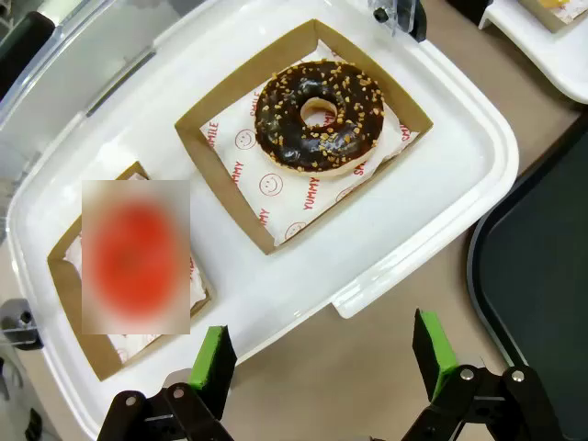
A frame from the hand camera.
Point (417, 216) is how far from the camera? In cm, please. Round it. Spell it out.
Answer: twenty-two centimetres
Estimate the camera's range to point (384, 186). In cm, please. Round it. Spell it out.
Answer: twenty-three centimetres
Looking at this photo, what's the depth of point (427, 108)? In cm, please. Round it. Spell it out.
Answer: twenty-three centimetres
